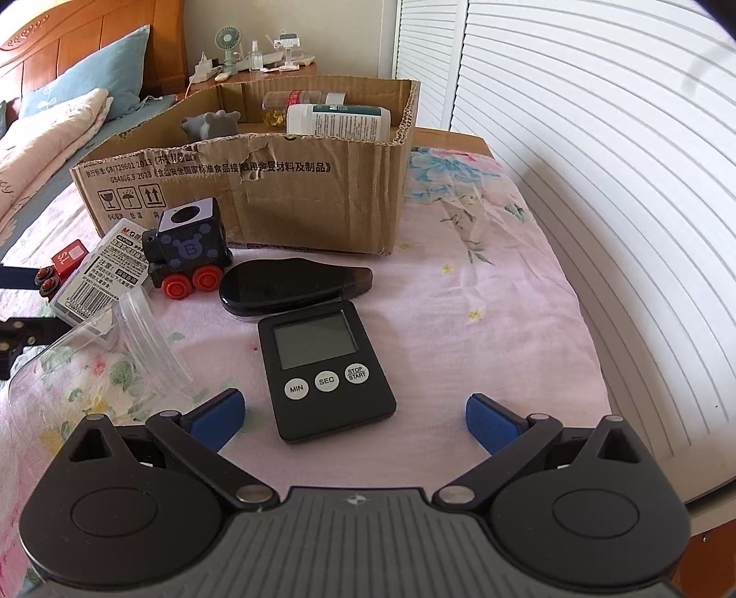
Tell me how far into the scene point x=618, y=187 sits, measured from the camera.
Options: 15.2 cm | 5.0 cm | 26.4 cm | 8.8 cm
26.4 cm
What's the distance from my viewpoint to point x=258, y=215?
Options: 10.5 cm | 19.8 cm | 5.6 cm
19.8 cm
Distance of point x=326, y=267 from the lens?
Options: 3.1 cm | 10.5 cm | 19.6 cm | 5.7 cm
19.6 cm
camera to point x=247, y=445 distance pls
Options: 13.9 cm | 7.1 cm
13.9 cm
distance camera point x=246, y=72
Options: 99.4 cm | 195.0 cm
99.4 cm
